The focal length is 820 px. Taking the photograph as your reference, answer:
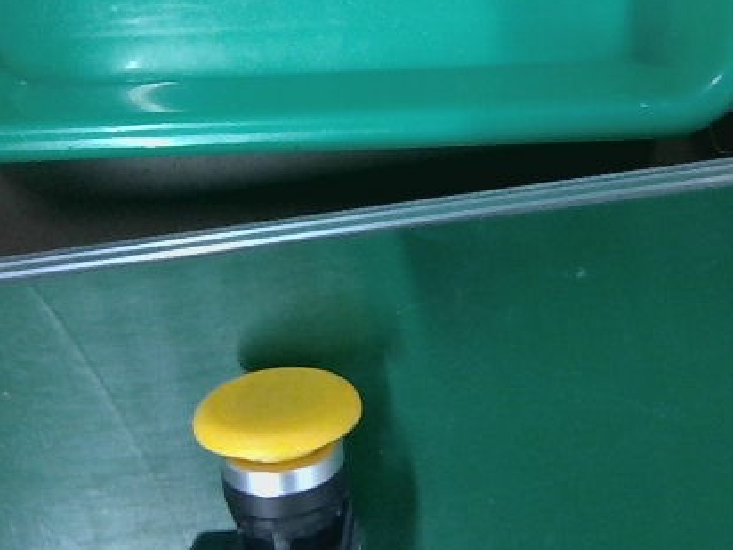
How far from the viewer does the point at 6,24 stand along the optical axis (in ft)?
0.85

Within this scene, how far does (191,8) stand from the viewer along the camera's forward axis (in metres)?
0.25

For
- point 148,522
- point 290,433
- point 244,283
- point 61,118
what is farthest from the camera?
point 61,118

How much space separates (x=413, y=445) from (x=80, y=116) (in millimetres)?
137

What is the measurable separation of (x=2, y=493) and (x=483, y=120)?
165 millimetres

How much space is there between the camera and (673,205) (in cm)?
19.3

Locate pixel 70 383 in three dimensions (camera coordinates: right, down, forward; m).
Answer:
(-0.076, 0.028, 0.220)

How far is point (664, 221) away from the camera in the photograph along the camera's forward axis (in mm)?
194

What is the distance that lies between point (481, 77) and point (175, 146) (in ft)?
0.30

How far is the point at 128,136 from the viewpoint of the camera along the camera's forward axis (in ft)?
0.80

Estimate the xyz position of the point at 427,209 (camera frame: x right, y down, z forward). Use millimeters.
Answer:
(16, -17, 210)

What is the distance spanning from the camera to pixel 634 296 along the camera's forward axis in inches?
7.86

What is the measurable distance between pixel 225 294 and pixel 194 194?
0.07 m

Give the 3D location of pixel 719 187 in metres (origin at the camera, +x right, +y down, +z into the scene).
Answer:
(0.085, -0.021, 0.190)

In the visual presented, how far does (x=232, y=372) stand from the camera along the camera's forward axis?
0.707ft

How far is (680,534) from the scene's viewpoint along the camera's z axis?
215 mm

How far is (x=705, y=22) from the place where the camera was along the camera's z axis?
0.22m

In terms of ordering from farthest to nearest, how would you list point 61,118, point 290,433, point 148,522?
point 61,118
point 148,522
point 290,433

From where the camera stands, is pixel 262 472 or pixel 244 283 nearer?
pixel 262 472

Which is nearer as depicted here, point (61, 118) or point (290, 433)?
point (290, 433)

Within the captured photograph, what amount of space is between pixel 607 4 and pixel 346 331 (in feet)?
0.41

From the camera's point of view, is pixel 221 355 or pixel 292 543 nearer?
pixel 292 543

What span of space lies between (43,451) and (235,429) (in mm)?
68
